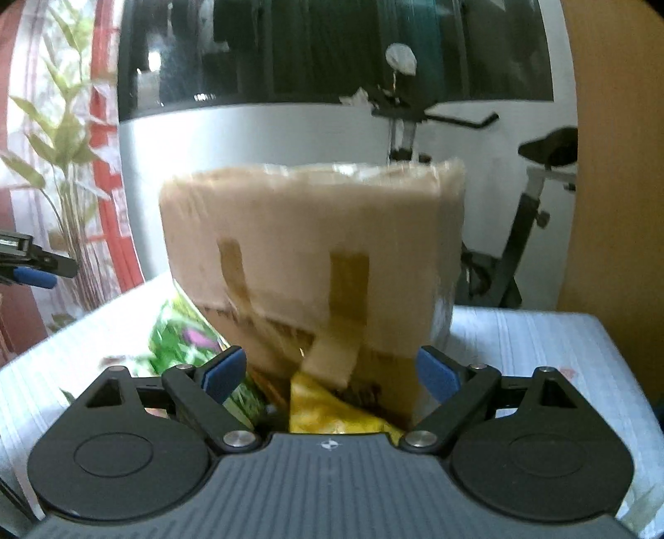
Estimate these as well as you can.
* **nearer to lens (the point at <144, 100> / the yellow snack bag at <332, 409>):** The yellow snack bag at <332, 409>
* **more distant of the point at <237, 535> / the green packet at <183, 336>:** The green packet at <183, 336>
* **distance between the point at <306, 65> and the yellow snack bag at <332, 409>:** 1652 mm
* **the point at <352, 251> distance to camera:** 196 mm
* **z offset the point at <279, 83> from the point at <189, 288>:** 1006 mm
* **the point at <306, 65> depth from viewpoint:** 1345 mm
